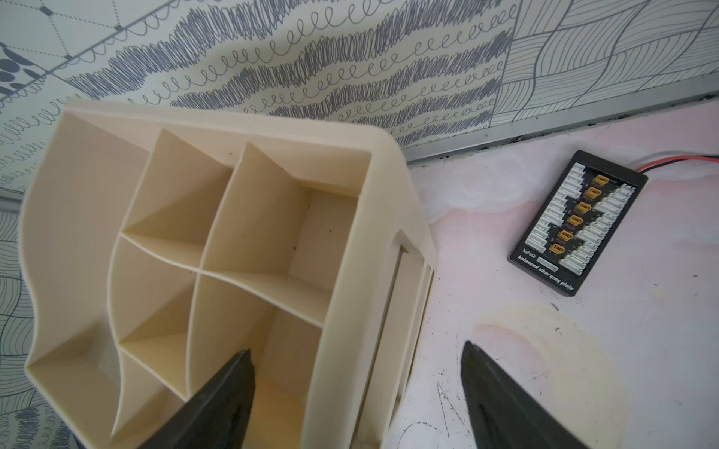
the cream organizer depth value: 0.094 m.
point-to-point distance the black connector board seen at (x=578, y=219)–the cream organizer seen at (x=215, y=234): 0.343 m.
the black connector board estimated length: 0.143 m.
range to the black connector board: 0.272 m.
